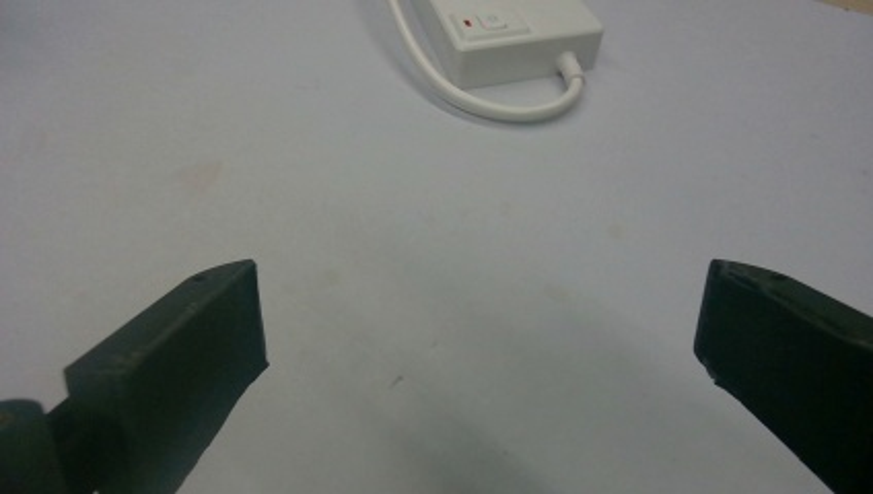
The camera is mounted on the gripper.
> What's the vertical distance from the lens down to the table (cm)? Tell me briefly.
The camera is 15.3 centimetres above the table.
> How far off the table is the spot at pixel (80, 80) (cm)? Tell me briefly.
Relative to the table, the height of the spot at pixel (80, 80) is 0.0 centimetres.
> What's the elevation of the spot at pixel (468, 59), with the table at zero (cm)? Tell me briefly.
Relative to the table, the height of the spot at pixel (468, 59) is 1.8 centimetres.
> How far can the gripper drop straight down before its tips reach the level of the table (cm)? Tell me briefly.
To bring its tips level with the table, the hand must descend 5.8 centimetres.
